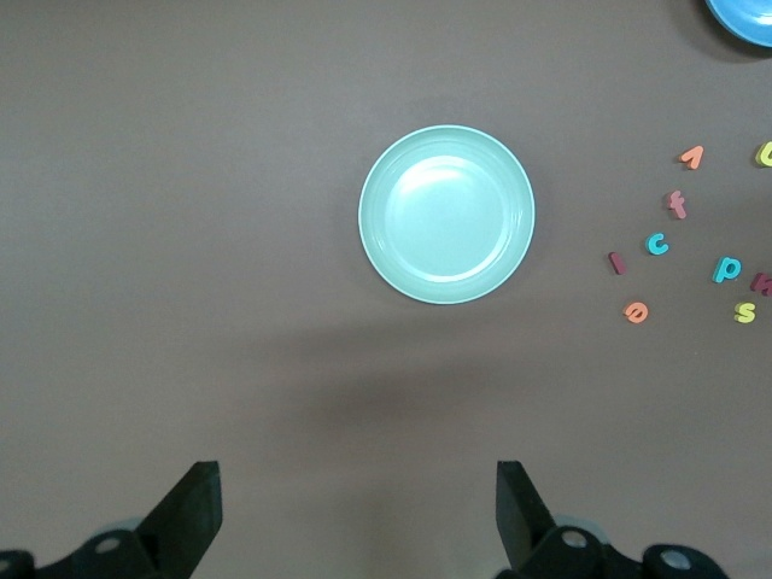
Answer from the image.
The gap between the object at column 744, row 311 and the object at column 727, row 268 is 33 mm.
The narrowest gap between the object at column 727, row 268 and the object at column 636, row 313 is 83 mm.
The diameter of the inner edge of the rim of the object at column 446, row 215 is 185 mm.
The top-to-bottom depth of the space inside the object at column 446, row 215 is 19 mm.
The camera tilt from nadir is 9°.
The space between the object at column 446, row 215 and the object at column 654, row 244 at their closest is 141 mm.
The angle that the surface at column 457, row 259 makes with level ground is 2°.
